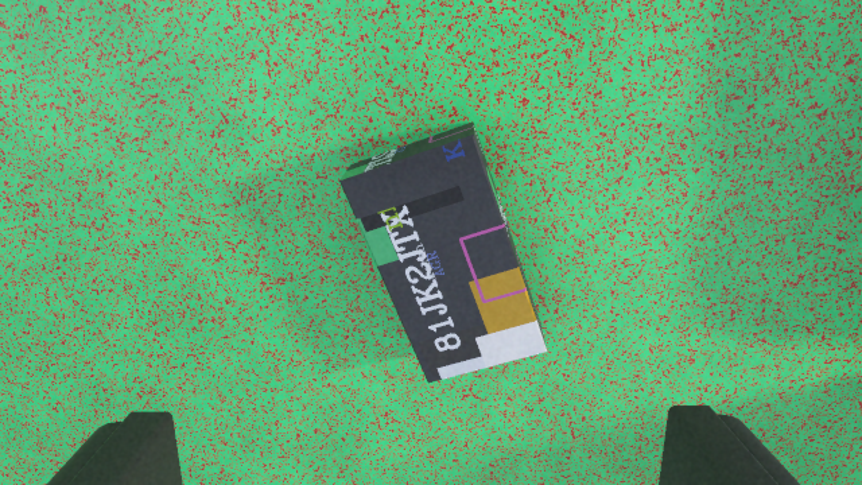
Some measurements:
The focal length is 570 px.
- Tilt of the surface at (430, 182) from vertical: 90°
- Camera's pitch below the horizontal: 67°
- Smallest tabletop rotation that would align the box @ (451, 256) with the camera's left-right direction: 70°
